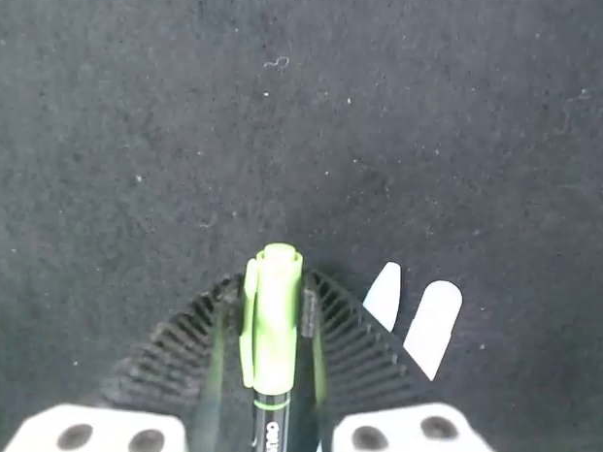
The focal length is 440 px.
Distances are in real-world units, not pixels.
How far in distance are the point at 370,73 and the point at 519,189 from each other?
0.06 meters

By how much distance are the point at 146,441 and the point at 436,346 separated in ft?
0.33

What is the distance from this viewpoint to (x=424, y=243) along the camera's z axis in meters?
0.14

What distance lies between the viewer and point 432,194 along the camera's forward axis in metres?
0.14

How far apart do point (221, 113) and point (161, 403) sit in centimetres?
8.3

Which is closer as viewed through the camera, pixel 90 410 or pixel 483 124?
pixel 90 410

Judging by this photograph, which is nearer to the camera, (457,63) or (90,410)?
(90,410)

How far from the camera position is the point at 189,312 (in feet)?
0.35

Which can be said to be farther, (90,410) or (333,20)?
(333,20)

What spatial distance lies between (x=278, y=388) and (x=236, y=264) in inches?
1.58

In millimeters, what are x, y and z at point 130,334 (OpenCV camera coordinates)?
(-58, 37, 150)

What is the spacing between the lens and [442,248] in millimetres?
139

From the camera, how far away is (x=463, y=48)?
0.409 ft

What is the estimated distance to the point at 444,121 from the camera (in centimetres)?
13.0

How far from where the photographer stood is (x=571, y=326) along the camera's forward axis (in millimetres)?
144

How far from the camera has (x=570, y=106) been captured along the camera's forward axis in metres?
0.13

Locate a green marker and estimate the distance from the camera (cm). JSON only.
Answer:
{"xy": [272, 333], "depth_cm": 12.4}

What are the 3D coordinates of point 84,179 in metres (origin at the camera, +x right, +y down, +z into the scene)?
(-0.068, -0.014, 0.137)
